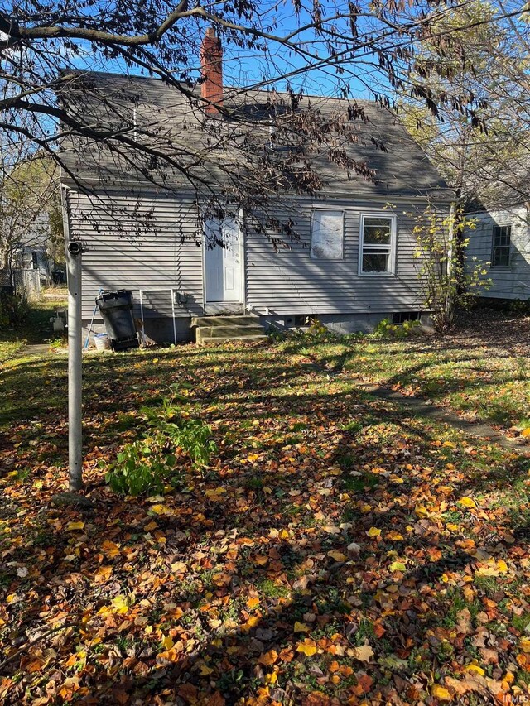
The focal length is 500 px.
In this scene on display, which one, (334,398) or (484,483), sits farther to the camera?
(334,398)

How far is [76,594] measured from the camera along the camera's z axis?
10.1 feet

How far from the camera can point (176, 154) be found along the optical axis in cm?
526

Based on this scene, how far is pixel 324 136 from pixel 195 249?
24.3 feet

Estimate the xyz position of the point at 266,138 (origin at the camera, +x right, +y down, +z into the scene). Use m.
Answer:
(0.01, -2.32, 5.42)

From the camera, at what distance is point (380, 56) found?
370 cm

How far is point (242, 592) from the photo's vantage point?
121 inches

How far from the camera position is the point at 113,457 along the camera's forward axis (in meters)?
4.96

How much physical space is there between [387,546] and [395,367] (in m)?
5.56

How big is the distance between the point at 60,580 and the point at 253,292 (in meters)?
9.75

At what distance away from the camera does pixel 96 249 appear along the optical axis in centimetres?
1105

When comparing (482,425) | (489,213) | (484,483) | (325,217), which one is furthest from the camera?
(489,213)

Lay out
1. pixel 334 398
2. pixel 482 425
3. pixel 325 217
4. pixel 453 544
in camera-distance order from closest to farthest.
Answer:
pixel 453 544
pixel 482 425
pixel 334 398
pixel 325 217

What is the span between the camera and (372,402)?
6746mm

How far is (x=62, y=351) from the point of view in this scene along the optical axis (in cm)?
1098

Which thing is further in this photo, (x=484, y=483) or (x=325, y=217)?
(x=325, y=217)

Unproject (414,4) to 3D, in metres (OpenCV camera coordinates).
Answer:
(1.15, -2.69, 3.86)

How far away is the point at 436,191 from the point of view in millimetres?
13359

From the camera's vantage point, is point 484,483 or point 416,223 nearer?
point 484,483

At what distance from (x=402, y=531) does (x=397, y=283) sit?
35.3 feet

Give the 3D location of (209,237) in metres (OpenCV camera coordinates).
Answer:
(-0.72, -1.50, 6.50)

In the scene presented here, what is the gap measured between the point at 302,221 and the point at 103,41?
8354mm

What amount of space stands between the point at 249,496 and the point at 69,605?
1.65m
